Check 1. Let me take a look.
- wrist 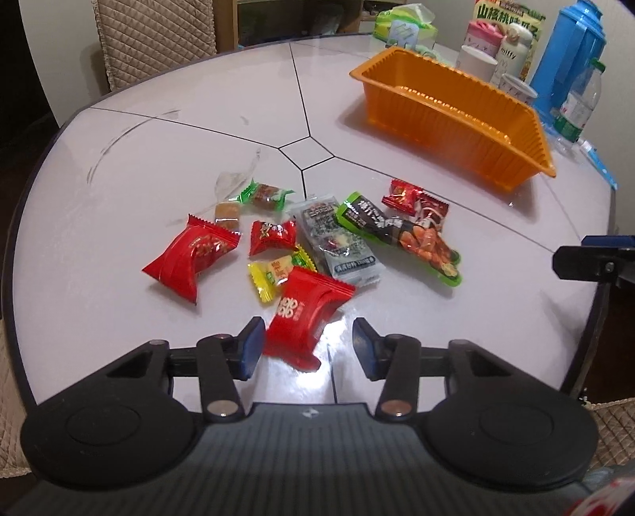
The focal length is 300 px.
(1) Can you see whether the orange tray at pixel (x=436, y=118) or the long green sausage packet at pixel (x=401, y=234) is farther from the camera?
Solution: the orange tray
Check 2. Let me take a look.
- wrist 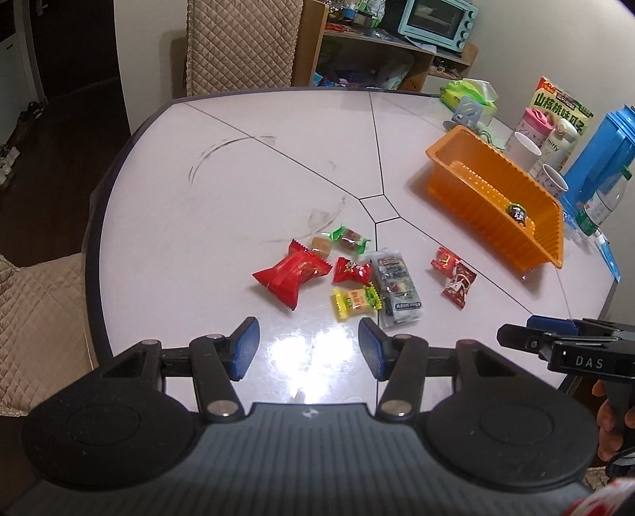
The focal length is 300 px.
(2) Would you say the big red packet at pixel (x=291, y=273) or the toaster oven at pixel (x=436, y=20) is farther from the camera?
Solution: the toaster oven
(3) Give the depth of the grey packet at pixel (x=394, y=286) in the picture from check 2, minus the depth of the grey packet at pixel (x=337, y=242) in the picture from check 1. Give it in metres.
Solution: 0.079 metres
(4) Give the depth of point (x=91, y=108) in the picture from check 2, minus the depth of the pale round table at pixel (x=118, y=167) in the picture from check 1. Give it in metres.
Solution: 1.321 metres
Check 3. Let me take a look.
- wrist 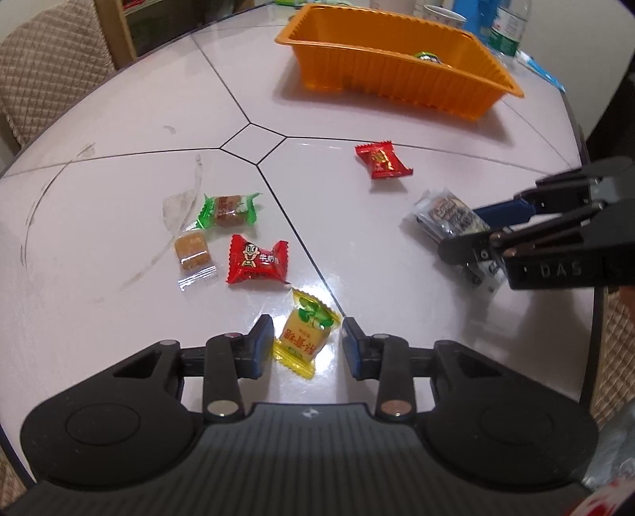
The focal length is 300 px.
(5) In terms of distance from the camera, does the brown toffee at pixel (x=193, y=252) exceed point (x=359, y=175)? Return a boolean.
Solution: false
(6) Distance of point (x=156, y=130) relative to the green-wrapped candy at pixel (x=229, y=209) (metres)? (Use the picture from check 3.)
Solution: roughly 0.167 metres
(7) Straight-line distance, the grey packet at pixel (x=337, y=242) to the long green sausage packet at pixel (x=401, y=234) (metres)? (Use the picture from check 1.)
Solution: roughly 0.051 metres
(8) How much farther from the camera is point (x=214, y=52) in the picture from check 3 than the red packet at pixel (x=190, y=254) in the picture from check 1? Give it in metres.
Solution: 0.179 metres
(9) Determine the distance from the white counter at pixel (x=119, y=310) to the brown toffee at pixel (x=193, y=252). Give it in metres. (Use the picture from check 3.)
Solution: roughly 0.072 metres
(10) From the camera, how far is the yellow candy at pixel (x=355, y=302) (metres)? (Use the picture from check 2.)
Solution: roughly 0.296 metres
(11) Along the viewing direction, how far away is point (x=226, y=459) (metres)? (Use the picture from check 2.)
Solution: roughly 0.044 metres
